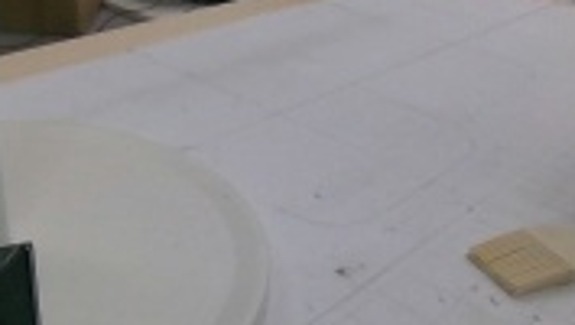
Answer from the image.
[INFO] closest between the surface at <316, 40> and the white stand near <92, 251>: white stand near <92, 251>
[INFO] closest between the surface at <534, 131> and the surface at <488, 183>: surface at <488, 183>
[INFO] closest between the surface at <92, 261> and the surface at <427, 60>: surface at <92, 261>
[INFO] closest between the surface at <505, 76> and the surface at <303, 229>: surface at <303, 229>
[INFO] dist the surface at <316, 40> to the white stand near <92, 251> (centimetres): 31
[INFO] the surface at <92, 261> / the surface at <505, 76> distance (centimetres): 34
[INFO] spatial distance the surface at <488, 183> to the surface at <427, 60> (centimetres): 18
